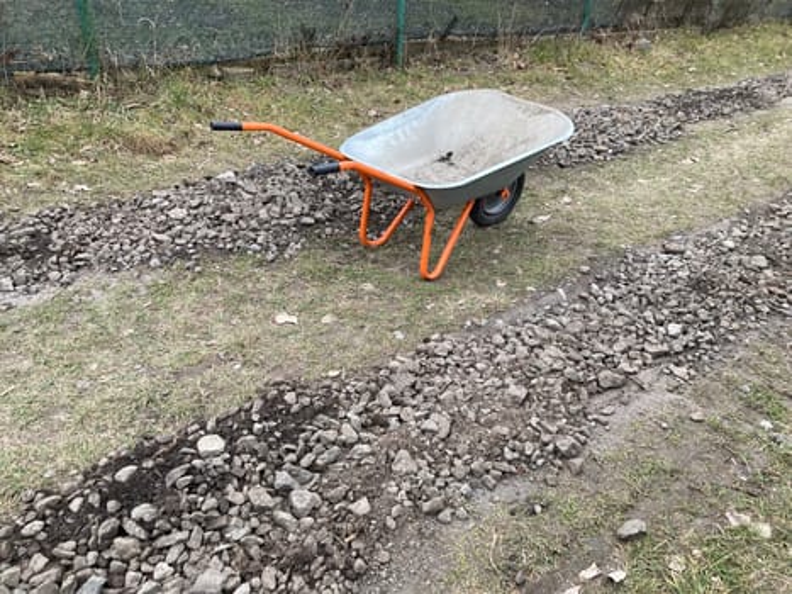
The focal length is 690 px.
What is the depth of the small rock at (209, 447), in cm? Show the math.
Opposite edges: (196, 445), (225, 445)
True size ~ 9.8 cm
Size in the image = 225 - 196 = 29 px
Distance from the camera = focal length * true size / size in the image = 690 * 9.8 / 29 = 233.2 cm
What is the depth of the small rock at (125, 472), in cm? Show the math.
Opposite edges: (116, 481), (133, 464)
True size ~ 7.7 cm
Size in the image = sqrt((133 - 116)**2 + (481 - 464)**2) = 24 px
Distance from the camera = focal length * true size / size in the image = 690 * 7.7 / 24 = 221.4 cm
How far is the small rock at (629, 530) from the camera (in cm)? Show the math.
Opposite edges: (616, 534), (646, 523)
True size ~ 9.8 cm
Size in the image = sqrt((646 - 616)**2 + (534 - 523)**2) = 32 px
Distance from the camera = focal length * true size / size in the image = 690 * 9.8 / 32 = 211.3 cm
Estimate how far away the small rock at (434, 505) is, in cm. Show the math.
Opposite edges: (421, 511), (445, 499)
True size ~ 8.3 cm
Size in the image = sqrt((445 - 421)**2 + (511 - 499)**2) = 27 px
Distance from the camera = focal length * true size / size in the image = 690 * 8.3 / 27 = 212.1 cm
